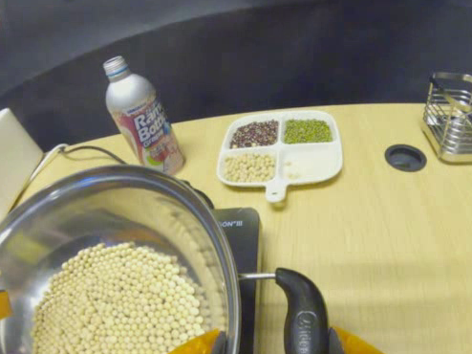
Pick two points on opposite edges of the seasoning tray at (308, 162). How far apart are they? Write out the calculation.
Physical span ≈ 16.1 cm
Edges: (217, 160), (341, 152)
Span in pixels = √((341 − 217)² + (160 − 152)²) = 124 px
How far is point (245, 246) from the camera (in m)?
0.260
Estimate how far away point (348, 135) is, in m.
0.398
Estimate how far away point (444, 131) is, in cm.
31.3
